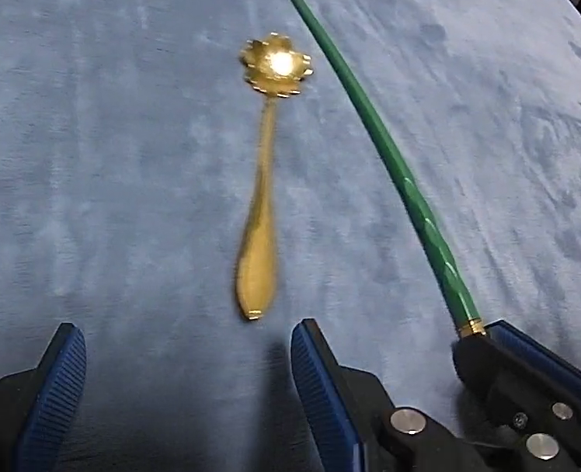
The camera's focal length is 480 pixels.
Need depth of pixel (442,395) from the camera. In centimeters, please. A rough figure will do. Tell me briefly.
Pixel (442,395) sits about 15 cm away.
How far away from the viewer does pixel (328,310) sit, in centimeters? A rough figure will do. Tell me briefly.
Estimated at 15 cm.
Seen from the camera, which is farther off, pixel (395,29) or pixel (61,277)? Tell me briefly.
Pixel (395,29).
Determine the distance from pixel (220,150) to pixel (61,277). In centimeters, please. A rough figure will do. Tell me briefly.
I'd say 7 cm.
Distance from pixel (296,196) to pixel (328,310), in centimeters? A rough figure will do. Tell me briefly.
My estimate is 4 cm.
